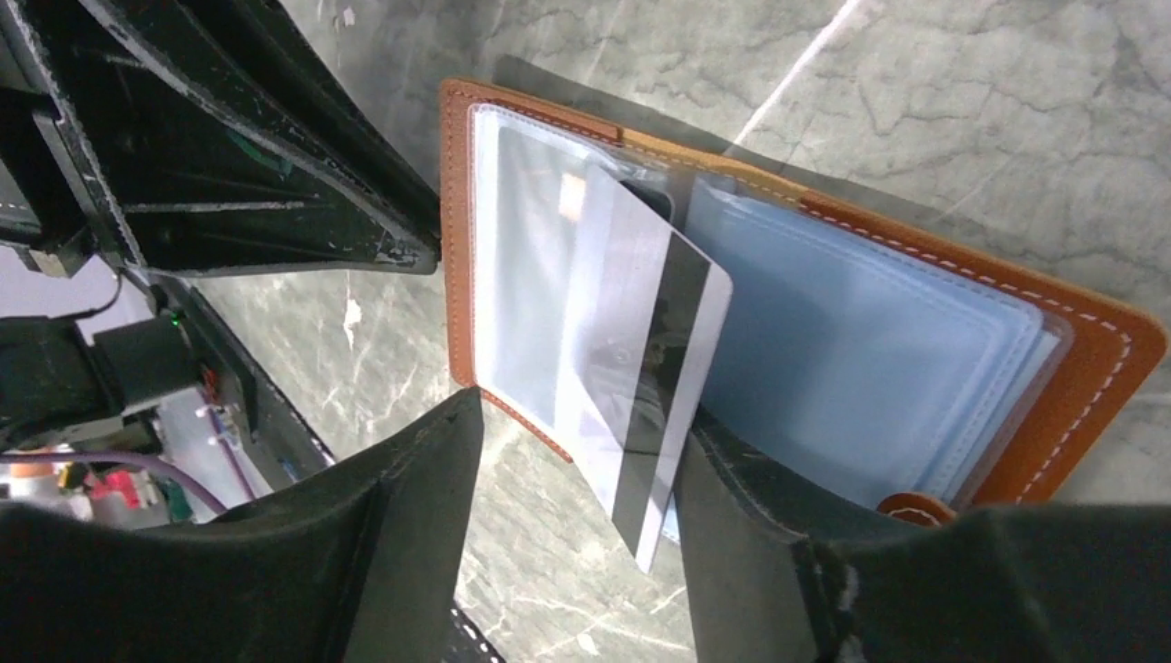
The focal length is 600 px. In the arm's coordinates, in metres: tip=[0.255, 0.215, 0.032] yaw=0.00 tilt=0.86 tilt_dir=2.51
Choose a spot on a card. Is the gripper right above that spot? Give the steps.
Card: pixel (642, 372)
Going straight down, the gripper lands at: (593, 393)
Gap right in the image ≈ 0.018 m
Gap up in the image ≈ 0.013 m
Image right, in the arm's axes = (cos(yaw), sin(yaw)) = (cos(0.00), sin(0.00)) = (1.000, 0.000)
Image up, in the arm's axes = (-sin(yaw), cos(yaw)) = (0.000, 1.000)
Move = gap right × image right + gap up × image up = 0.018 × (1.000, 0.000) + 0.013 × (0.000, 1.000) = (0.018, 0.013) m
Target = tip + move = (0.255, 0.215) + (0.018, 0.013) = (0.273, 0.228) m
Length of the move = √(0.018² + 0.013²) = 0.022 m
Lined up (within 0.02 m)? 0.022 ≥ 0.02, so no
